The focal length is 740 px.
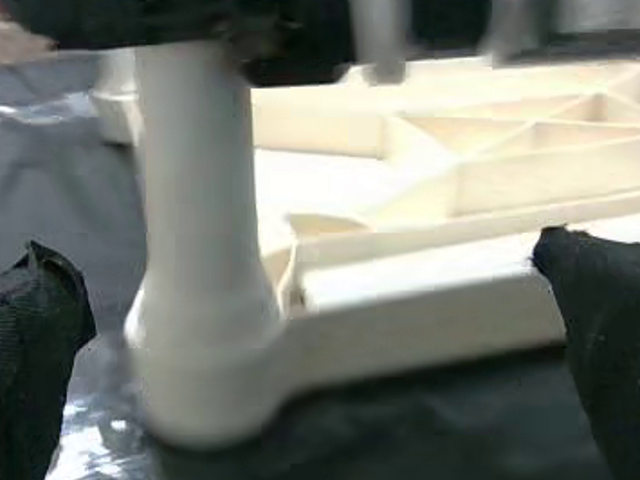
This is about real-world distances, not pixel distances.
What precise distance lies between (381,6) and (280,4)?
0.087 ft

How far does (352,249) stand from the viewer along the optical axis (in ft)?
0.990

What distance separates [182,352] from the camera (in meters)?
0.241

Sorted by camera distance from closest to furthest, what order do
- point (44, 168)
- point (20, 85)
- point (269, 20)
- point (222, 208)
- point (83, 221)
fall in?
point (269, 20), point (222, 208), point (83, 221), point (44, 168), point (20, 85)

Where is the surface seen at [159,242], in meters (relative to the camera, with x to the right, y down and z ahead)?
(-0.052, 0.001, 0.234)

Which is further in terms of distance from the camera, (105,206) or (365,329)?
(105,206)

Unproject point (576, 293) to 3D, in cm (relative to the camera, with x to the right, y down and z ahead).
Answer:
(3.3, 0.7, 10.0)

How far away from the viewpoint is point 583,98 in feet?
1.661

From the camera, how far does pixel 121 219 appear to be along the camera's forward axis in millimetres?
424

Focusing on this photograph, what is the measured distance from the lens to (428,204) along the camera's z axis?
0.365 meters

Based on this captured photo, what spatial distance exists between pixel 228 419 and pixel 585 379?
17.3 cm

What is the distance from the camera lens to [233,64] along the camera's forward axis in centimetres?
20.4

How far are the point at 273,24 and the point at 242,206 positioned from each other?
0.204 ft

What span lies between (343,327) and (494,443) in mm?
64

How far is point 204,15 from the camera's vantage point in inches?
7.13

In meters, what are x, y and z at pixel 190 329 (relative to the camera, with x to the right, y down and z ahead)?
(-0.043, 0.029, 0.239)

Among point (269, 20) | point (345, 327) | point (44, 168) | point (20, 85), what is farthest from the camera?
point (20, 85)

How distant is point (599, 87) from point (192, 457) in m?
0.401

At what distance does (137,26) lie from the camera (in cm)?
18.4

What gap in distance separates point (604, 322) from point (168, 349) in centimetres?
17.4

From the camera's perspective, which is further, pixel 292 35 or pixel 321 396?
pixel 321 396

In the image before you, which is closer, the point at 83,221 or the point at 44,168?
the point at 83,221

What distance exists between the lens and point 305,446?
10.17 inches
